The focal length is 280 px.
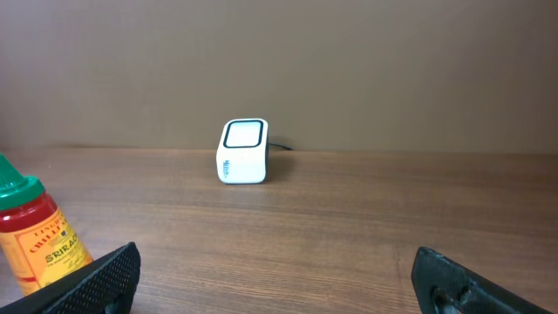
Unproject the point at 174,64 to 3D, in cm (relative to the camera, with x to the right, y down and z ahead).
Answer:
(-22.1, -19.8, 61.4)

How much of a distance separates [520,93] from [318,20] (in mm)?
393

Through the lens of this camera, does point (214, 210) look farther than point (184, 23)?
No

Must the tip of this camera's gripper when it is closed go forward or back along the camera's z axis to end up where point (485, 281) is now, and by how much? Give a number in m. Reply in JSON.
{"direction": "back", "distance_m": 0.026}

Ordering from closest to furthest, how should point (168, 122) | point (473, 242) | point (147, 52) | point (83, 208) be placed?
1. point (473, 242)
2. point (83, 208)
3. point (147, 52)
4. point (168, 122)

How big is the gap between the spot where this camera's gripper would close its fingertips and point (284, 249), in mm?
282

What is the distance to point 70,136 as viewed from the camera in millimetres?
764

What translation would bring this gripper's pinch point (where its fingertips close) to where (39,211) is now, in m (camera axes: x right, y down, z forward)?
(-0.204, 0.013, 0.147)

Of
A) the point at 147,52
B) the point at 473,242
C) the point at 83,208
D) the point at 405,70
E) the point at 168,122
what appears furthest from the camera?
the point at 168,122

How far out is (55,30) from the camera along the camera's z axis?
634 mm

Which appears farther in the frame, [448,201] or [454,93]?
[454,93]

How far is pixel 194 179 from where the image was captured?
55.3cm

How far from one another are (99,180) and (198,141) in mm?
224

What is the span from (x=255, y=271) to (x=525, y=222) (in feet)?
1.200

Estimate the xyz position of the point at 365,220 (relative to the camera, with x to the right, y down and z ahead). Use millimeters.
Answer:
(128, 92, 405)

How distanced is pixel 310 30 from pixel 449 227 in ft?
1.325

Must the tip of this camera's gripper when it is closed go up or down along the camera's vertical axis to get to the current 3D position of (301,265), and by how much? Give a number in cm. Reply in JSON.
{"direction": "down", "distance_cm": 9.6}

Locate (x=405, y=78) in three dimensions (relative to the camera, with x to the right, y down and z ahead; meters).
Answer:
(0.247, -0.149, 0.537)

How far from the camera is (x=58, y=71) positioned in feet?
2.228

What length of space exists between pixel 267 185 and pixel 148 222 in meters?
0.204

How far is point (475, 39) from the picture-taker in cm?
48.8

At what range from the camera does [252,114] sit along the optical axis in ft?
2.074

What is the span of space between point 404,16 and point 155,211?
0.541m

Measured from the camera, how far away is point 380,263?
0.330m

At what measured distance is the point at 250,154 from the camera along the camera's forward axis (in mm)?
504

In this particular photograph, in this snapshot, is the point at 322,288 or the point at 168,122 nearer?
the point at 322,288

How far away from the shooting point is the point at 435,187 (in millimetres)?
471
